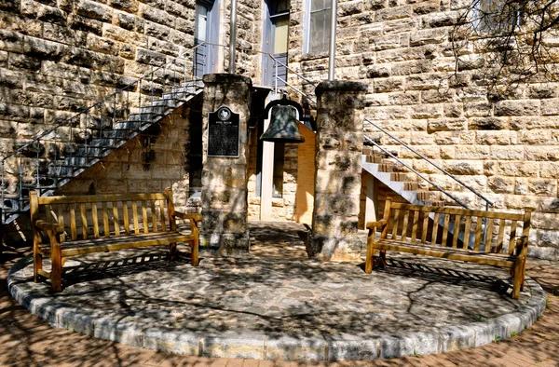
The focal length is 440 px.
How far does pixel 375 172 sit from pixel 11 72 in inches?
268

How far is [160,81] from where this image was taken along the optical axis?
9.94 m

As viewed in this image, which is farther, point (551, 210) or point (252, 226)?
point (252, 226)

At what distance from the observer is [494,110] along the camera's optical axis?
8.50m

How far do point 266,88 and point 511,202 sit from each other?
574 cm

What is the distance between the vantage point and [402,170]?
953 centimetres

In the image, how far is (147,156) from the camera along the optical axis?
9.89m

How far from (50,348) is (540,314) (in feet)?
16.2

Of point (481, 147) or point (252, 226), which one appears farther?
point (252, 226)

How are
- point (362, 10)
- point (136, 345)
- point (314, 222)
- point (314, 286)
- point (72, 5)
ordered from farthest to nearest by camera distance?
point (362, 10) > point (72, 5) > point (314, 222) > point (314, 286) > point (136, 345)

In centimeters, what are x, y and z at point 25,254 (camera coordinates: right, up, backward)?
(-411, -115, -709)

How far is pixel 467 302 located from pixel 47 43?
7.91m

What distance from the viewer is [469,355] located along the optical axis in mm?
3744

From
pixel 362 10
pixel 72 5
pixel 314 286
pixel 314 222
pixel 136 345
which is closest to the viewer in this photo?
pixel 136 345

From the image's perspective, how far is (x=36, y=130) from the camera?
7.77 m

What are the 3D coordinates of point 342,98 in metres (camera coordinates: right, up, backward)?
(0.98, 1.33, -6.83)

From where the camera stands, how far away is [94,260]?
643cm

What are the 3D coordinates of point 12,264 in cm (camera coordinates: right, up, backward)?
(-396, -120, -650)

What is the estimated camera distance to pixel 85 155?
7902mm

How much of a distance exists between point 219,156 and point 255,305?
3044mm

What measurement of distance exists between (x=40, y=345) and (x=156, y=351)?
3.31 ft

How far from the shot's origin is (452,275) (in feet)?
20.2

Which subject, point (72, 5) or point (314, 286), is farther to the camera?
point (72, 5)
